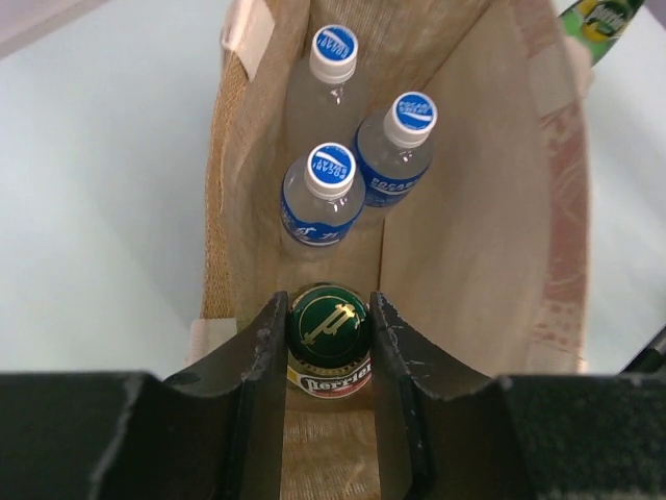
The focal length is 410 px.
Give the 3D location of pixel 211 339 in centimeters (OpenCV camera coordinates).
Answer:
(-5.5, 3.8, 17.9)

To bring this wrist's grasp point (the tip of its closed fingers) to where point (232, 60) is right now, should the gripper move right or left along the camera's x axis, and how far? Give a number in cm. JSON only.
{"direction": "left", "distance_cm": 4.9}

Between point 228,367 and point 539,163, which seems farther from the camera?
point 539,163

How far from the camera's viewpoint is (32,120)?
0.432 m

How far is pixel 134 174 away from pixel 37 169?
98 millimetres

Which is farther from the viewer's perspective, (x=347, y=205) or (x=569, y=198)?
(x=347, y=205)

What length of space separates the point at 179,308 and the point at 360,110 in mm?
267

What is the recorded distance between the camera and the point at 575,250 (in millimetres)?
216

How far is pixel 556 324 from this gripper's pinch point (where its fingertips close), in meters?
0.137

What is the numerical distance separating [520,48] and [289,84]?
0.157 metres

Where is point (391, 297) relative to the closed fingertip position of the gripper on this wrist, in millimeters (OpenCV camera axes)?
(57, 26, 256)

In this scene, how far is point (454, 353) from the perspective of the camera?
283mm

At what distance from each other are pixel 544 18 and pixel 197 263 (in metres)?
0.361

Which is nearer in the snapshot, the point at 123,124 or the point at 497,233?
the point at 497,233

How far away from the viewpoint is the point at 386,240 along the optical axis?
1.450 ft

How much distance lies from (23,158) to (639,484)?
0.541 m

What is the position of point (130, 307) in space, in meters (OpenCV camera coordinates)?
(-0.210, 0.056, 0.412)

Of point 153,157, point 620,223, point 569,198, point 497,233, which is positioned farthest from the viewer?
point 620,223

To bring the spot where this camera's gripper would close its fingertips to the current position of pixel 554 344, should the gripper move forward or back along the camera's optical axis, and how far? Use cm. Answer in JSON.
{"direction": "forward", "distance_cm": 6.2}

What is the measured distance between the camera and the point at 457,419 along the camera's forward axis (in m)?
0.032

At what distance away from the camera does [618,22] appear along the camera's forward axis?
0.392 m

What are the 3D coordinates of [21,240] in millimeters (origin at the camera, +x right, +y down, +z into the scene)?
(-321, -13, 410)

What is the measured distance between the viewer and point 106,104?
0.444 meters

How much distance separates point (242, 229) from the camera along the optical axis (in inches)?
10.64

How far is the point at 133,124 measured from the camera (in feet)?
1.455

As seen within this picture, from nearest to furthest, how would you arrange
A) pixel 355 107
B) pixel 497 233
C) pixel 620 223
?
pixel 497 233 → pixel 355 107 → pixel 620 223

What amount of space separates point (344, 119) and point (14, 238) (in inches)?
14.20
